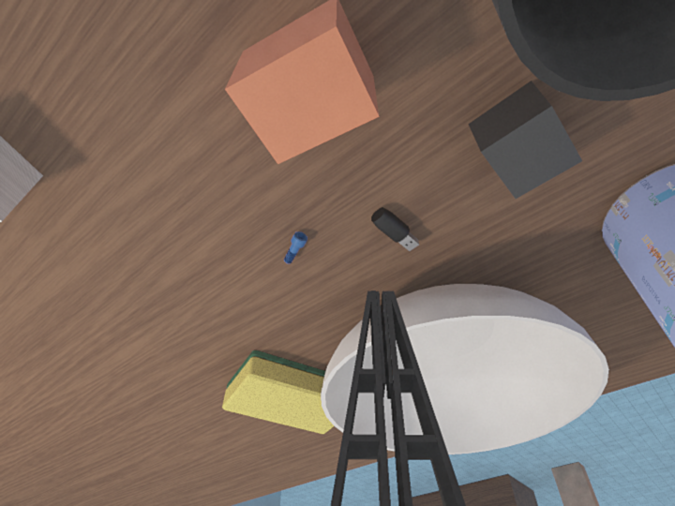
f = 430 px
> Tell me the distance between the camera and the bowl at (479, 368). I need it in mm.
370 mm.
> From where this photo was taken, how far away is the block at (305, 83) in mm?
166 mm.
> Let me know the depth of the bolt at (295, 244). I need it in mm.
270 mm.
